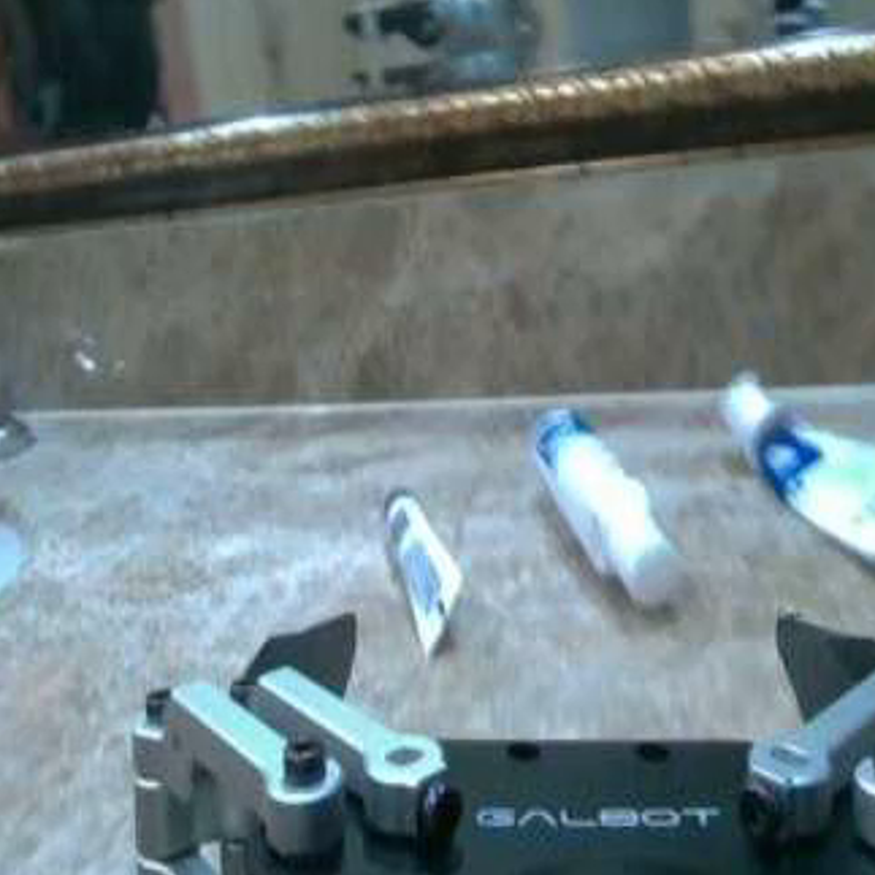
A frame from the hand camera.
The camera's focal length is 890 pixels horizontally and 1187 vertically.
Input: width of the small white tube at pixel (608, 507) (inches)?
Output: 1.6 in
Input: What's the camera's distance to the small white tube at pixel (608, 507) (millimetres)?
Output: 437 mm
